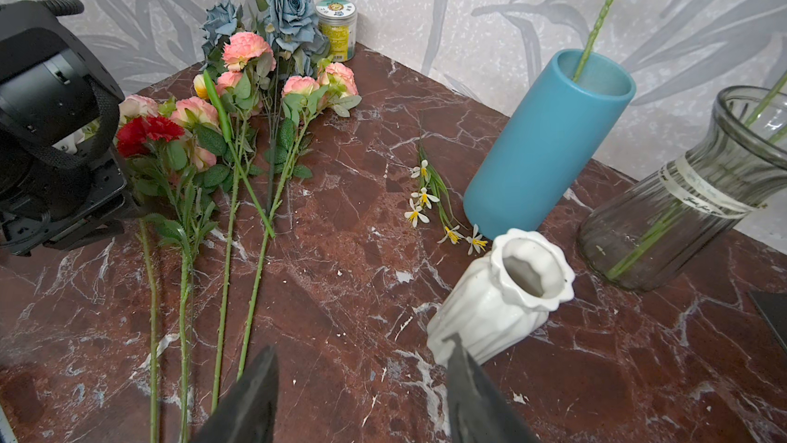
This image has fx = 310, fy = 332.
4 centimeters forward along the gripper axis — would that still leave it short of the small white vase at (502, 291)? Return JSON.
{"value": true}

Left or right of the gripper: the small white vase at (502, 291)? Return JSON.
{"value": "right"}

